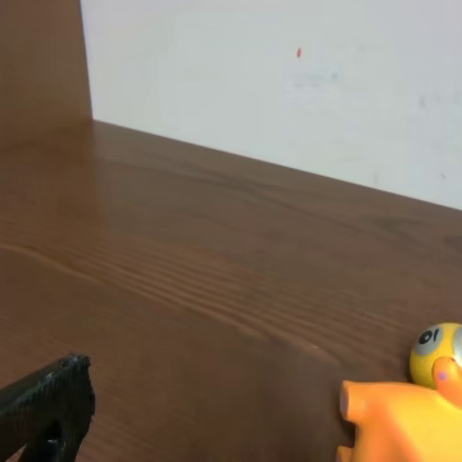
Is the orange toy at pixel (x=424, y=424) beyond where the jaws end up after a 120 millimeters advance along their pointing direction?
Nope
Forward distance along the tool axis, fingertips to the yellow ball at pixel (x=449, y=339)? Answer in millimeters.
About 150 millimeters
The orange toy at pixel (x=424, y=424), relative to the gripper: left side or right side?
Right
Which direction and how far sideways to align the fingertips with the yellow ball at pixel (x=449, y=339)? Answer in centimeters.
Right 11.2 centimeters
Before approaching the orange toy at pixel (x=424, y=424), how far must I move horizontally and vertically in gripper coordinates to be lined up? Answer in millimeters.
Right 71 millimeters and down 110 millimeters
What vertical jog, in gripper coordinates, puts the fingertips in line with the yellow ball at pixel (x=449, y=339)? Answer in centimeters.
Down 11.7 centimeters
